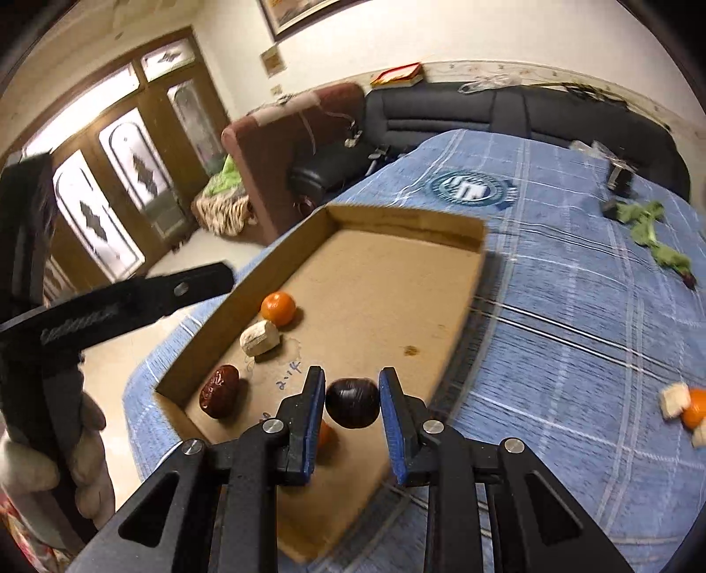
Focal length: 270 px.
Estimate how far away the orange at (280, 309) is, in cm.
25.4
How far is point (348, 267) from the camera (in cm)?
29.0
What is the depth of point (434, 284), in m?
0.244
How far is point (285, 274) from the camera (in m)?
0.305
